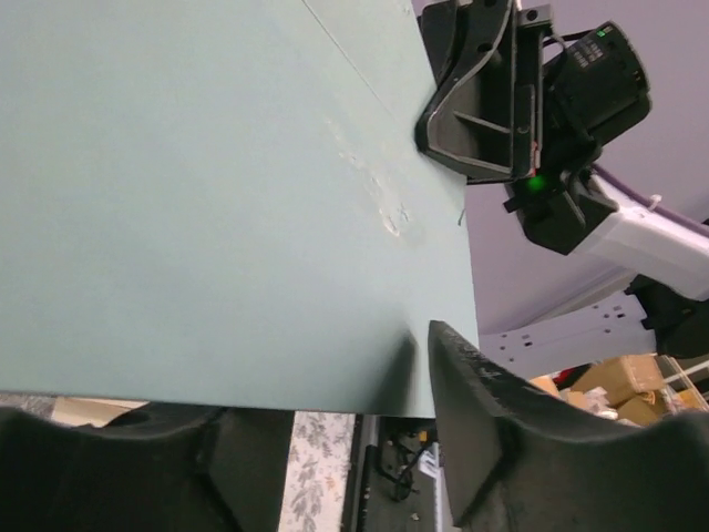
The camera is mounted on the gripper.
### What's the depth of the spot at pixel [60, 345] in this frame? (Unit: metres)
Around 0.061 metres.

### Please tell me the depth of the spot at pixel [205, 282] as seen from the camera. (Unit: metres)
Around 0.085 metres.

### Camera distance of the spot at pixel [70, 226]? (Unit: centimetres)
Around 6.5 centimetres.

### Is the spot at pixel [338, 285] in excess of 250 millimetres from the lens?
No.

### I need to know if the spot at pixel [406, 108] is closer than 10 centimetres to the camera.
No.

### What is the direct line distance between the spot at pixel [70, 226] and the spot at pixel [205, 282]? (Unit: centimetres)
Around 2.4 centimetres.

